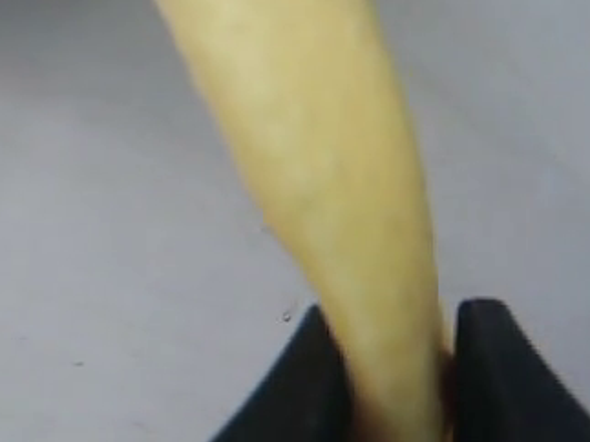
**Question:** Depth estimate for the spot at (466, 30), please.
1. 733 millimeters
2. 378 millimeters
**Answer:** 2

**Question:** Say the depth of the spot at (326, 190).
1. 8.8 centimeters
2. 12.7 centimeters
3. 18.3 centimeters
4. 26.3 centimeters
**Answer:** 1

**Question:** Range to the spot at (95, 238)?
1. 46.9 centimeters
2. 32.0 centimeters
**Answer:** 2

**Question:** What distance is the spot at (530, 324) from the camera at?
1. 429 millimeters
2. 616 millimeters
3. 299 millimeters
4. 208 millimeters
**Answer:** 1

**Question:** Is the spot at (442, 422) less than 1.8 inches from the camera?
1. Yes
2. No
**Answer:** 2

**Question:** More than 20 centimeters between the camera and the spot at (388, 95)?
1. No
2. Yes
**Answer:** 1

